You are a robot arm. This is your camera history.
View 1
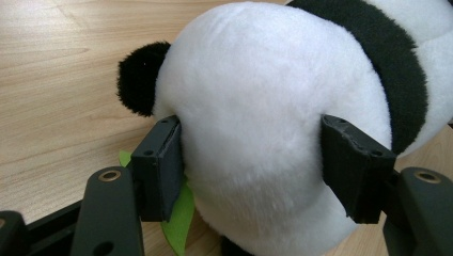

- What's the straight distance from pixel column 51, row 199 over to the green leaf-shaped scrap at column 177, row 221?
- 2.8in.
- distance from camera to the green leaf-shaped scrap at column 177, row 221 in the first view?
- 3.7in.
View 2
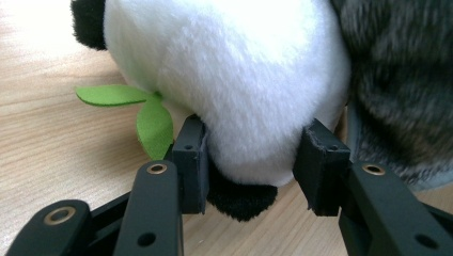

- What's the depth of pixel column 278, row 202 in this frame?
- 6.0in.
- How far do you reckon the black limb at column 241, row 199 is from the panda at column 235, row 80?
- 1.7in.
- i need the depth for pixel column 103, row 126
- 5.3in.
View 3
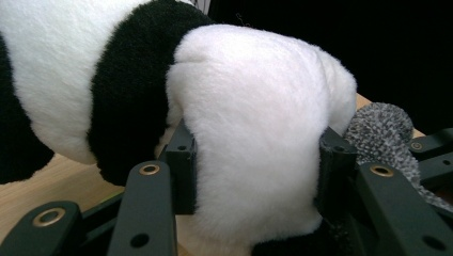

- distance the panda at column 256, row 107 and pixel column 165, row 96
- 1.6in.
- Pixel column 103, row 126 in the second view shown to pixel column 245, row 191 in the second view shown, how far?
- 3.7in.
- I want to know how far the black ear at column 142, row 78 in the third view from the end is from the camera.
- 4.7in.
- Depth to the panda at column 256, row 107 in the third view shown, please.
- 3.0in.
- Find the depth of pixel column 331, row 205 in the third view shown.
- 3.1in.
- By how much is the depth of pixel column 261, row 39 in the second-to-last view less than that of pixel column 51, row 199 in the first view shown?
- 1.7in.
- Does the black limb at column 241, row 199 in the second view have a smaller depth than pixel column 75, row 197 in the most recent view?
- Yes.
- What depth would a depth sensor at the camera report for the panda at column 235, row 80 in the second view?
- 2.9in.
